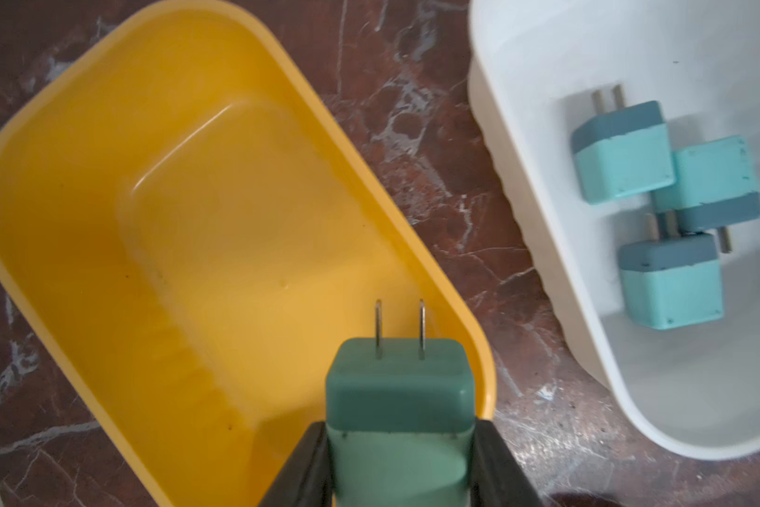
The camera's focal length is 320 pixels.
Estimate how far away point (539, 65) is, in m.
0.200
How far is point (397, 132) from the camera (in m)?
0.206
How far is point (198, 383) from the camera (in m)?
0.193
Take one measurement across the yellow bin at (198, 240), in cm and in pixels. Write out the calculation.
True size ≈ 16.3 cm
Opposite edges: (73, 385), (371, 173)
Apparent size = √((371 − 73)² + (385 − 173)²) = 366 px
